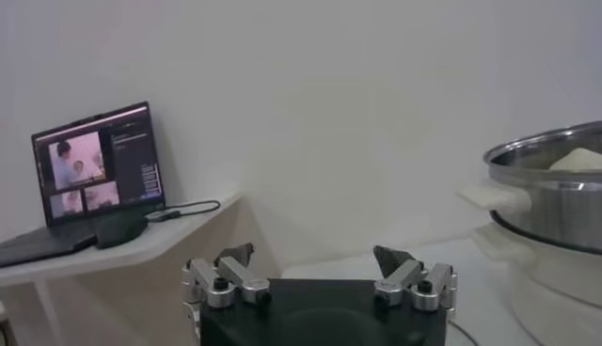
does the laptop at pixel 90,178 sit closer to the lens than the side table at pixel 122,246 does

No

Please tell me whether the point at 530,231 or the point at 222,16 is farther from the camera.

point at 222,16

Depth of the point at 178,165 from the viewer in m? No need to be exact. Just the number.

0.77

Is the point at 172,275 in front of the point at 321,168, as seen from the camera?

No

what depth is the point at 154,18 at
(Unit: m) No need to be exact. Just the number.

0.73

